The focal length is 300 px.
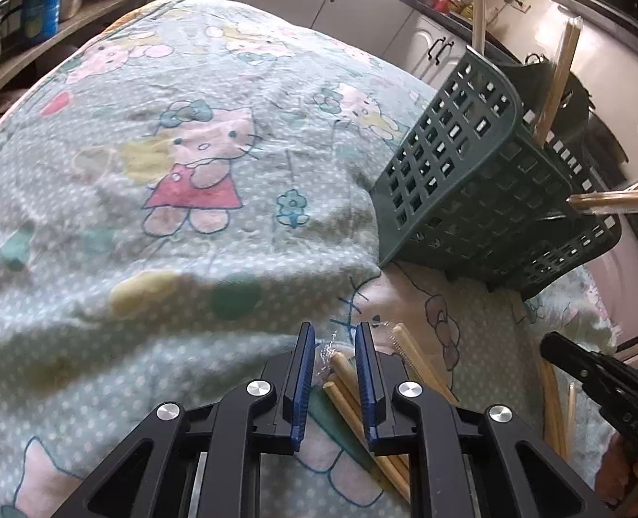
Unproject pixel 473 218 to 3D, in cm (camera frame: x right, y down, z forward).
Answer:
(8.2, -2.2, 14.2)

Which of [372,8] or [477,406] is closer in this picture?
[477,406]

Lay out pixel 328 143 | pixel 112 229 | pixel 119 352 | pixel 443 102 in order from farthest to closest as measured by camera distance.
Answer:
pixel 328 143
pixel 443 102
pixel 112 229
pixel 119 352

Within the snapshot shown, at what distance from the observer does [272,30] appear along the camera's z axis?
314 mm

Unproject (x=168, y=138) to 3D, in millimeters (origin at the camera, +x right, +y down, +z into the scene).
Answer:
(-93, -73, 154)

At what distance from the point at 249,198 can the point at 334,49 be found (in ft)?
1.154

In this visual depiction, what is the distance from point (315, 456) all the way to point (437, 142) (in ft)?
0.532

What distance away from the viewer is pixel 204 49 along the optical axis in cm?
22.9

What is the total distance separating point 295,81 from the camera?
0.824ft

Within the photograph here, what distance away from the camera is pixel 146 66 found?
0.184 m

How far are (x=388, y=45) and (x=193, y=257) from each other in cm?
159.7

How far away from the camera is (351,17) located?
42.08 inches

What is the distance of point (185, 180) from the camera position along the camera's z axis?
144 millimetres

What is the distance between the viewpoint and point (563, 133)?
153mm

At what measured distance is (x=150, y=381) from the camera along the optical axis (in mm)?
89

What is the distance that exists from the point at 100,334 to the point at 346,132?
0.219 meters

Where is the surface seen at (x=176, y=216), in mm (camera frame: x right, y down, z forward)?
(-69, -20, 131)

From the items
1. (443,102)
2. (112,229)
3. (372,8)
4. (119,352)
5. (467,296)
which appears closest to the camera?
(119,352)

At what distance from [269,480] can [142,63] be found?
30.6 cm

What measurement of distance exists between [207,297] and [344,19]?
5.007 ft

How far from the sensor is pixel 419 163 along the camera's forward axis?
155 millimetres

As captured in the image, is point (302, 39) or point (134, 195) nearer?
point (134, 195)

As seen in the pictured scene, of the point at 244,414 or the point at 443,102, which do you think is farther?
the point at 443,102
